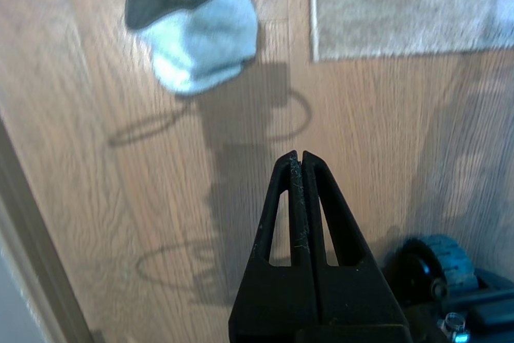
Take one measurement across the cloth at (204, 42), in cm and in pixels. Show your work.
True size ≈ 12.6 cm
Endpoints: (144, 42), (256, 42)
Apparent size = 256 − 144 = 112 px
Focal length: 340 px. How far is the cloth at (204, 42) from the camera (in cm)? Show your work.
Distance = focal length × true size / apparent size = 340 × 12.6 / 112 = 38.2 cm
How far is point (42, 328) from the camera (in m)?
0.47
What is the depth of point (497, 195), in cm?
60.5
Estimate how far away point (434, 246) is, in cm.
53.4
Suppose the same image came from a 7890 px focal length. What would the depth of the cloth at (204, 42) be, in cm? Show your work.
Distance = focal length × true size / apparent size = 7890 × 12.6 / 112 = 887.6 cm
